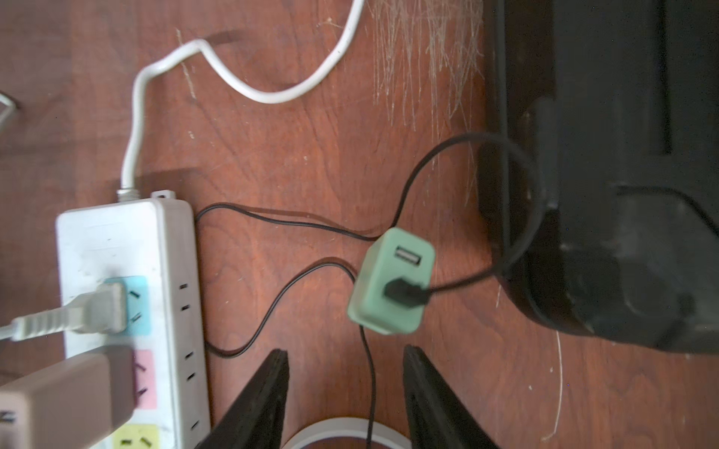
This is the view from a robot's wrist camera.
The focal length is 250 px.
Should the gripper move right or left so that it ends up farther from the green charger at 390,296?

Left.

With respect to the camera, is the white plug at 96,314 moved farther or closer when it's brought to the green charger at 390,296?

Closer.

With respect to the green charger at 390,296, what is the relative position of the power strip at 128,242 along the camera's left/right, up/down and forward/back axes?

0.150 metres left, then 0.015 metres up, then 0.056 metres forward.

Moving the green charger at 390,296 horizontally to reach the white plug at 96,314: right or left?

Left.

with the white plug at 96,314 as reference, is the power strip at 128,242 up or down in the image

Up.

